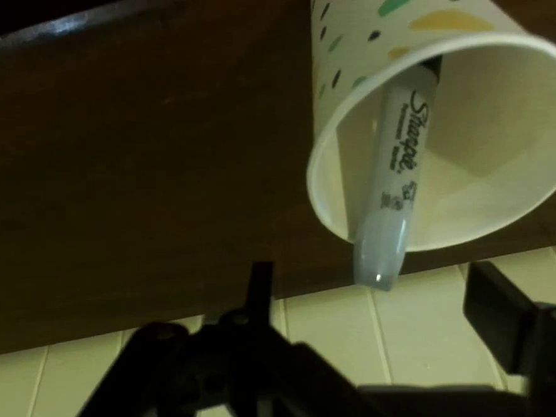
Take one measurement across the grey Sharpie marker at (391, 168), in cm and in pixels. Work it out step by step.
Physical span ≈ 1.7 cm
Edges: (372, 165), (418, 174)
Apparent span = sqrt((418 - 372)^2 + (174 - 165)^2) = 47 px
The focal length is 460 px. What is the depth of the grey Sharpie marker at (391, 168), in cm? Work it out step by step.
Distance = focal length * physical span / apparent span = 460 * 1.7 / 47 = 16.6 cm
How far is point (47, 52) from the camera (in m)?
0.219
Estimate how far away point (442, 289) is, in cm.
40.6
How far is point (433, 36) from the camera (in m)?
0.117
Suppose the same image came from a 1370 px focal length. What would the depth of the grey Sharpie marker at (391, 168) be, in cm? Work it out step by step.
Distance = focal length * physical span / apparent span = 1370 * 1.7 / 47 = 49.6 cm
